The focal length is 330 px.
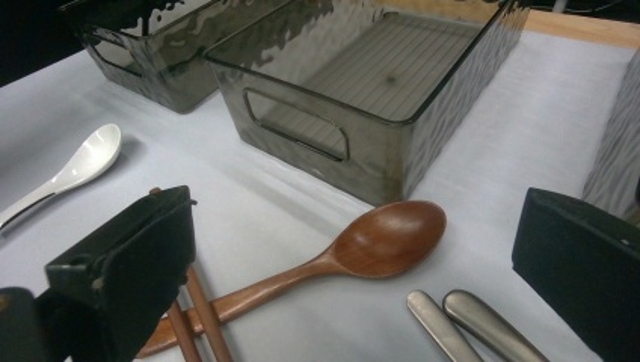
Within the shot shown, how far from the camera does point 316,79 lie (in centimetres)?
31.9

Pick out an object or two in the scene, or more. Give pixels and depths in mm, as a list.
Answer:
- wooden spoon (378, 242): 183 mm

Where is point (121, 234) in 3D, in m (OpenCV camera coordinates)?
(-0.038, 0.010, 0.062)

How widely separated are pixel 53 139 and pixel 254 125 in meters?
0.215

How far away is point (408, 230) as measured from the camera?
0.598 ft

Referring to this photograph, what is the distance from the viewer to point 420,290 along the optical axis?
17.4cm

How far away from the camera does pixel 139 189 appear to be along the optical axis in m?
0.253

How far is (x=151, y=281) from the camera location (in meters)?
0.067

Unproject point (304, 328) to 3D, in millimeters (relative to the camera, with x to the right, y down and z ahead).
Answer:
(-8, 78, 172)

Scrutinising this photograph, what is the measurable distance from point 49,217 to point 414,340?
269 millimetres

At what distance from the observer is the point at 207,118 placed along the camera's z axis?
0.991 ft

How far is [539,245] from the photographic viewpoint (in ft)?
0.254

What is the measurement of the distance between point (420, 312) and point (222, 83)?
0.190 m

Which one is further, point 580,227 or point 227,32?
point 227,32

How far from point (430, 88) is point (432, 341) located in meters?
0.209

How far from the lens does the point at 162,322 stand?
176mm

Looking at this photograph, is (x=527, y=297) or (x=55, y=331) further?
(x=527, y=297)

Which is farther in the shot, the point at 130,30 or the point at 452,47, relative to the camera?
the point at 130,30
